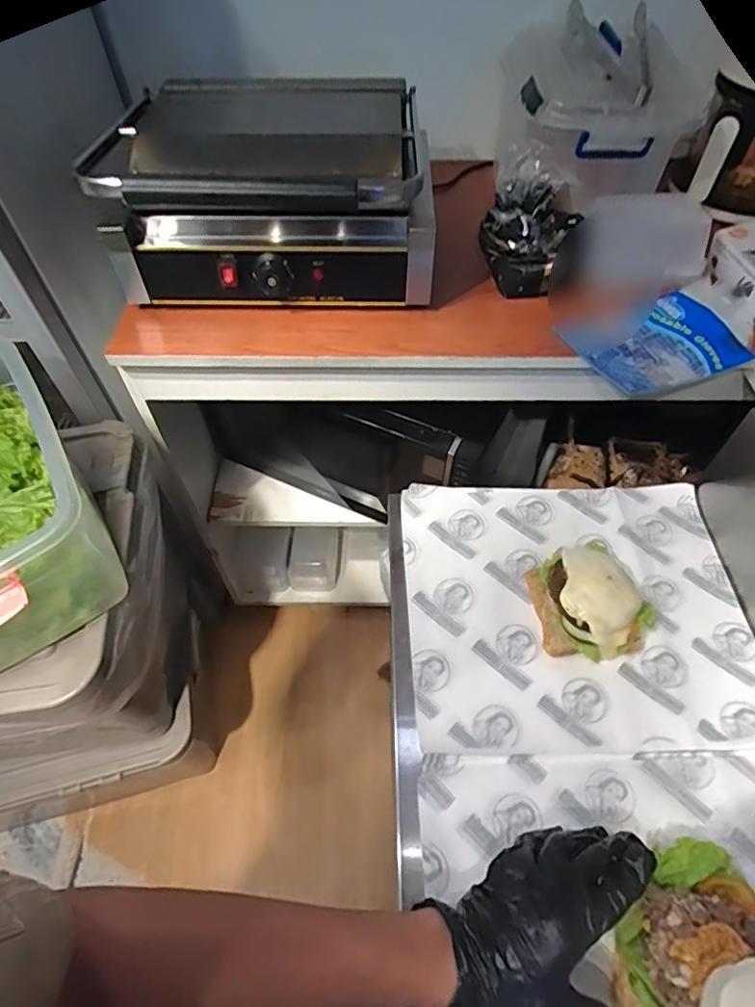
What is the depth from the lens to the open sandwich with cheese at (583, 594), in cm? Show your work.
Edges: (576, 545), (608, 660)
Real span across the view ~ 12.5 cm
Span in pixels = sqrt((608 - 576)**2 + (660 - 545)**2) = 119 px
Focal length ~ 540 px
Distance = focal length * real span / span in pixels = 540 * 12.5 / 119 = 56.7 cm
